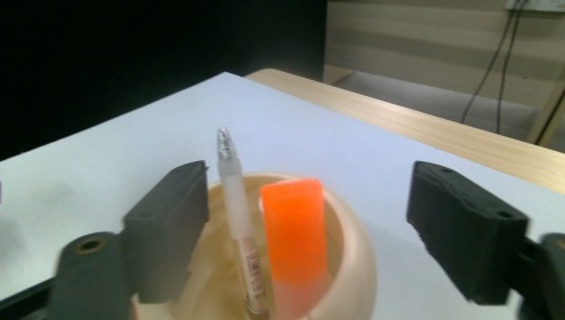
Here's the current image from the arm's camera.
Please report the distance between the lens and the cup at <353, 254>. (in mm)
That's 109 mm.
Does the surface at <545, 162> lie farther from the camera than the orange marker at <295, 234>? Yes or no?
yes
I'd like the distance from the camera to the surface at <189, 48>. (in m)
Depth: 0.840 m.
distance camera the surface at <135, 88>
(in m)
0.774 m from the camera.
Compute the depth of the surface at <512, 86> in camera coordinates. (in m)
The surface at <512, 86> sits about 1.132 m away.
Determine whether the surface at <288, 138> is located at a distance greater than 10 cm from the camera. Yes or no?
yes
